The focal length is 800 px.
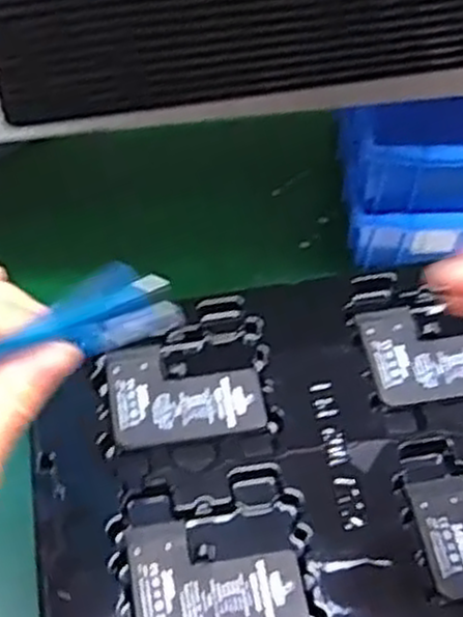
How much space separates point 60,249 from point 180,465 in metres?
0.345

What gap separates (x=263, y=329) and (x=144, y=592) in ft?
0.490

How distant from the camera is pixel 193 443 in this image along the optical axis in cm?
39.3

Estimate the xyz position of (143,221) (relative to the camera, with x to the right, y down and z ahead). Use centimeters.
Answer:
(-7.4, -7.1, 68.3)

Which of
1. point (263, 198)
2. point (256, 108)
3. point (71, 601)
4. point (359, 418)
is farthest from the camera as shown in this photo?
point (263, 198)

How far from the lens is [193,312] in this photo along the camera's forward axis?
0.431 metres

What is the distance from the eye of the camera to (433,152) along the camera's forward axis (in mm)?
531

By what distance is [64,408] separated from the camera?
0.399 meters

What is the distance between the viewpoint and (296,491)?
0.372m

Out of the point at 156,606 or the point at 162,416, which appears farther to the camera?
the point at 162,416

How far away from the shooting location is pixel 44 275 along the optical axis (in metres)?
0.685

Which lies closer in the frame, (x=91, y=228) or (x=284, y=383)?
(x=284, y=383)

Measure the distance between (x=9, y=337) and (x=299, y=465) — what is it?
7.03 inches

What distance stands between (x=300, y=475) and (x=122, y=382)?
0.104 m

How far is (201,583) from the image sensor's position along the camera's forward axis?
352mm

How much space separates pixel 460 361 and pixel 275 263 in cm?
23.4

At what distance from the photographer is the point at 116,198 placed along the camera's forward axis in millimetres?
682

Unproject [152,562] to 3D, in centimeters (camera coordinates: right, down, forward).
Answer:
(-3.6, 11.7, 35.7)

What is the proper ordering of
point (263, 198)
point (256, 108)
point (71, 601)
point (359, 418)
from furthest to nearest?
point (263, 198) > point (256, 108) > point (359, 418) > point (71, 601)

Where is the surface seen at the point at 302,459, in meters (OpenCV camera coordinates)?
(0.034, 0.073, 0.381)

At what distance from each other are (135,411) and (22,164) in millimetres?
345

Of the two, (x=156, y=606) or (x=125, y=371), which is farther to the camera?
(x=125, y=371)

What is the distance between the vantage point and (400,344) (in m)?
0.426
